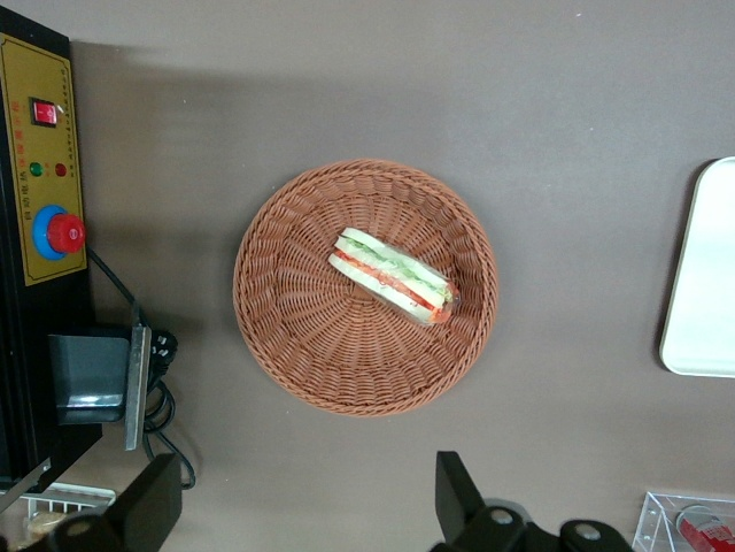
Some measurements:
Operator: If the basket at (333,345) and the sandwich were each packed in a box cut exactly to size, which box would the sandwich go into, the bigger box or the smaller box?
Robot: The smaller box.
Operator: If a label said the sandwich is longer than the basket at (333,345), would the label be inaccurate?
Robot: Yes.
